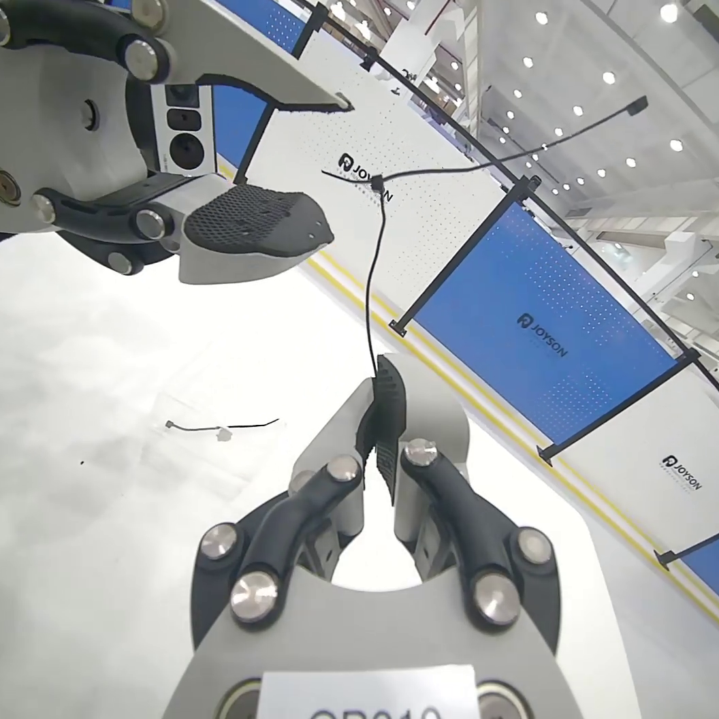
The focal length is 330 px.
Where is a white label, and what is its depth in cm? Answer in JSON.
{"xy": [370, 692], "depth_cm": 4.7}
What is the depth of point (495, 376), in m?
2.288
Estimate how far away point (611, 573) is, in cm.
185.4
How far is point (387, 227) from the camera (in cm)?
206.5
